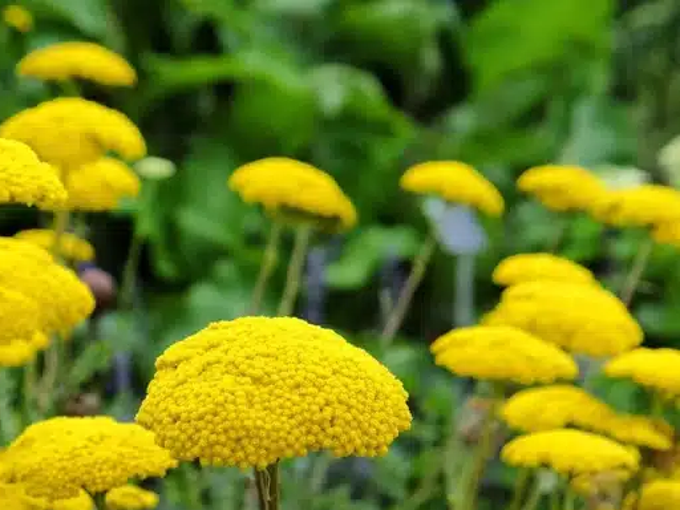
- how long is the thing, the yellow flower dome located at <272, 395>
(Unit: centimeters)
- Approx. 10.0 cm
